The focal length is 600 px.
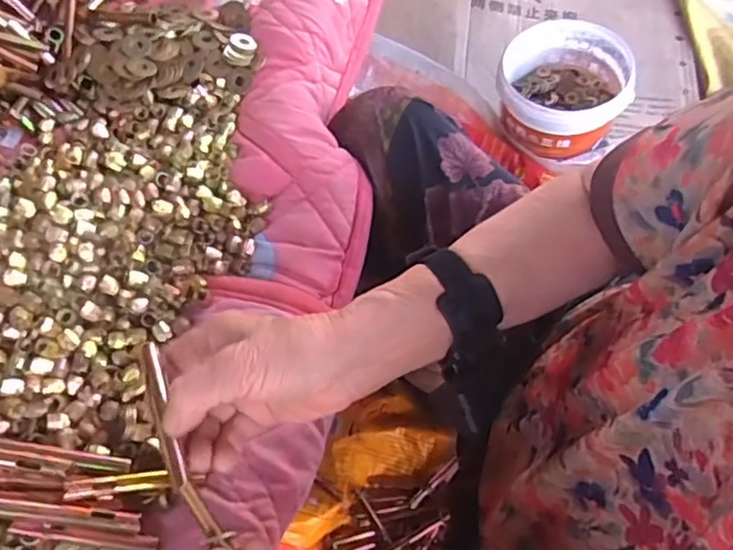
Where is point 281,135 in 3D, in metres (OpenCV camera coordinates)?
(-0.072, -0.118, 0.510)

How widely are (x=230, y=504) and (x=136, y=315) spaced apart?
0.147 m

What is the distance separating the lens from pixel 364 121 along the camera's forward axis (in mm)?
530

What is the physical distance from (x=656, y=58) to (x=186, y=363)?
1.255m

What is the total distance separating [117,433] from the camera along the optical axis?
40.9 centimetres

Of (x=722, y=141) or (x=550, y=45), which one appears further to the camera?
(x=550, y=45)

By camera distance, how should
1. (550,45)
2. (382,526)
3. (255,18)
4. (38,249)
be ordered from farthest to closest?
(550,45)
(382,526)
(255,18)
(38,249)

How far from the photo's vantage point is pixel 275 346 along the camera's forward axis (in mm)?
318

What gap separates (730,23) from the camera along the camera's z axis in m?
1.332

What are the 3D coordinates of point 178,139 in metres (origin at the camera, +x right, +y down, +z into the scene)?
(-0.156, -0.112, 0.503)

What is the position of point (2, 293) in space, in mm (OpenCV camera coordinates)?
(-247, 12, 409)

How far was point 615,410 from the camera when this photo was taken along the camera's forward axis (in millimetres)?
331

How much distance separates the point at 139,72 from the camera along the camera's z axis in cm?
53.4

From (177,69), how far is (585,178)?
1.212 feet

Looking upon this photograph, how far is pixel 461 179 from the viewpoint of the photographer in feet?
1.725

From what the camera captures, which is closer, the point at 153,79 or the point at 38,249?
the point at 38,249

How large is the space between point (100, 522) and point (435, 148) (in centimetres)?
37.8

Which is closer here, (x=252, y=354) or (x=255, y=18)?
(x=252, y=354)

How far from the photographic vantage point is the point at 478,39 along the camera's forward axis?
1317 mm

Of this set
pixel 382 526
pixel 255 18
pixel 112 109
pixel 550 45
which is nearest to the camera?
pixel 112 109

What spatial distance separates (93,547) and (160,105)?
1.169 feet

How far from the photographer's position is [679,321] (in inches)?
12.11

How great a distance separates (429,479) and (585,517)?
1.745 feet
